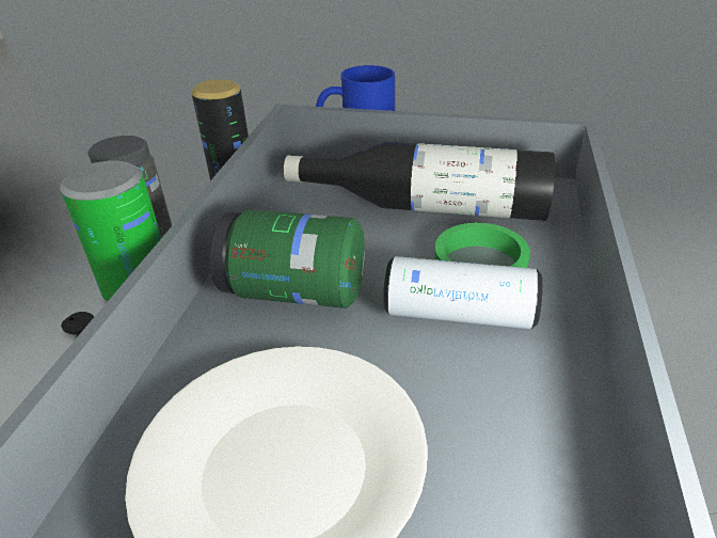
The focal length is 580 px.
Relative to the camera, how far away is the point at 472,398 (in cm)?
45.0

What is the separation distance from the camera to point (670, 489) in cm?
31.7

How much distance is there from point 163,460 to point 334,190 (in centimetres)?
40.6

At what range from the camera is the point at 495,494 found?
15.10 inches

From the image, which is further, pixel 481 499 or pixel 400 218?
pixel 400 218

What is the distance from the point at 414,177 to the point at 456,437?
30.1cm

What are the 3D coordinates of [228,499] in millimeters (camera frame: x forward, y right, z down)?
(388, -85, 151)

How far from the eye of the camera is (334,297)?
0.504 metres

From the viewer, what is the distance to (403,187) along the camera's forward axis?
63.2 cm

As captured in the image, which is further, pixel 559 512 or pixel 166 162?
pixel 166 162

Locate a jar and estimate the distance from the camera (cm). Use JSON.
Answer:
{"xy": [288, 257], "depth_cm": 49.8}

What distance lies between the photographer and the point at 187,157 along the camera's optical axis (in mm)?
817

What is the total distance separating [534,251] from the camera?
603mm

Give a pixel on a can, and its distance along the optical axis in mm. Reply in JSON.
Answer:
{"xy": [463, 291], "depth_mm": 487}

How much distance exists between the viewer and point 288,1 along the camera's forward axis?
61.20 inches

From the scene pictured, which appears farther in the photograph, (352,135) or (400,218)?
(352,135)

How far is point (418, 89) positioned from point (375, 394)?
0.707m

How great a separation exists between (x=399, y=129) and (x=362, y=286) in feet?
0.861

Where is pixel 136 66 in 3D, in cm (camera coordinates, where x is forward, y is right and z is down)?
(114.3, -42.4, -38.8)
